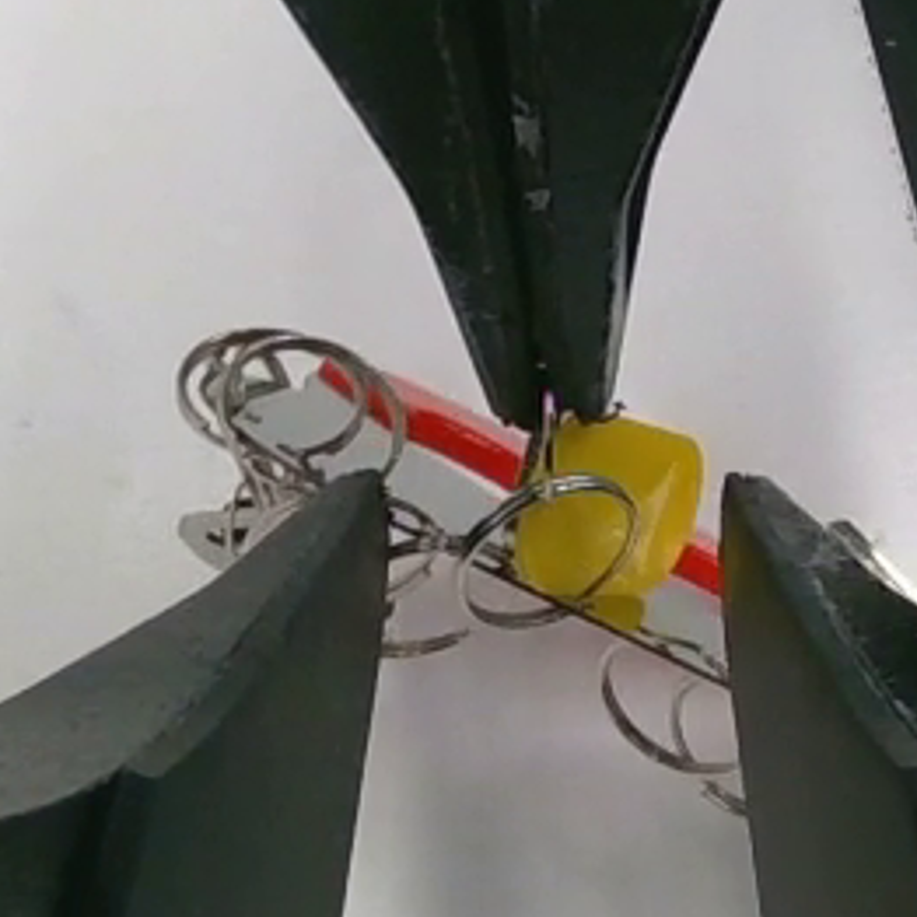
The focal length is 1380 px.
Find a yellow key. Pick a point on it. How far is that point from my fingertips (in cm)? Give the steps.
Where the fingertips would meet: at (547, 509), depth ≈ 14.9 cm
Yellow key: at (575, 554), depth ≈ 15.8 cm
Forward = object depth − fingertip depth = 15.8 − 14.9 = 0.9 cm
Right of the fingertips ≈ 0.3 cm
Down from the fingertips ≈ 0.6 cm
Distance = √(forward² + right² + down²) = √(0.9² + 0.3² + 0.6²) = 1.1 cm
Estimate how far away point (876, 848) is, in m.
0.076
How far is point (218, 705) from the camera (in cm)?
8.7
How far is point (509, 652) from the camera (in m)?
0.254
